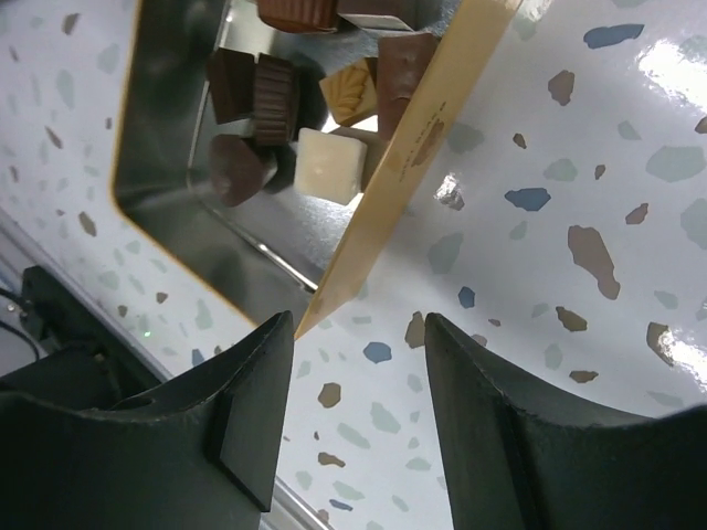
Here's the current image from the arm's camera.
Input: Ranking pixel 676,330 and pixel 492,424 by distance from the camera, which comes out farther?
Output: pixel 676,330
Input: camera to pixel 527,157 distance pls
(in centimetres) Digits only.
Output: 16.0
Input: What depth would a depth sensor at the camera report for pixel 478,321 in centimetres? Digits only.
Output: 18.9
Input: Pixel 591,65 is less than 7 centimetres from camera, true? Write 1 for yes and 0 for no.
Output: 0
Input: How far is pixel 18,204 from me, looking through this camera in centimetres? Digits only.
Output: 33.1
